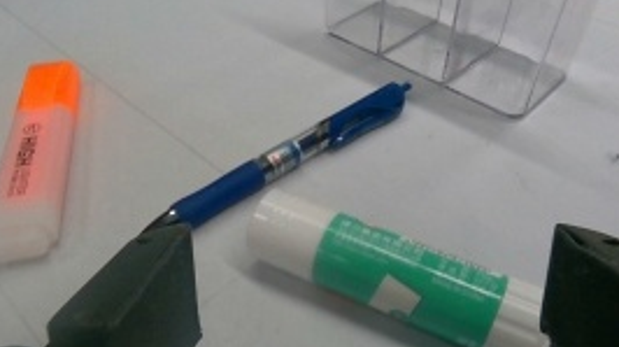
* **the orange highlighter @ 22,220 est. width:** 2.6 cm.
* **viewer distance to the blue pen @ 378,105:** 23.4 cm.
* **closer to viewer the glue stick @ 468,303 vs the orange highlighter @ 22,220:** The glue stick.
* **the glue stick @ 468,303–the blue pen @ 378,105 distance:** 11.6 cm.
